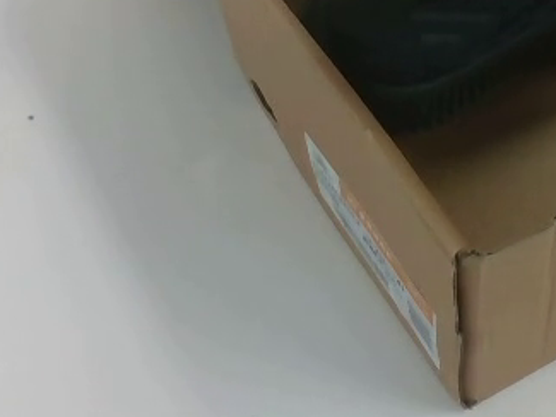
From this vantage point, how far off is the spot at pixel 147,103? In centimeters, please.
Approximately 55.4cm
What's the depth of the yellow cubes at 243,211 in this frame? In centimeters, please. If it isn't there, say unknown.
unknown
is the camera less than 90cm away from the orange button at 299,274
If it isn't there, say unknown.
unknown
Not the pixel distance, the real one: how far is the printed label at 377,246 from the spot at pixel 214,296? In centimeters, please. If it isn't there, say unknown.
Approximately 9.3cm
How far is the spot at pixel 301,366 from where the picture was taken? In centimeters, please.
Approximately 45.3cm
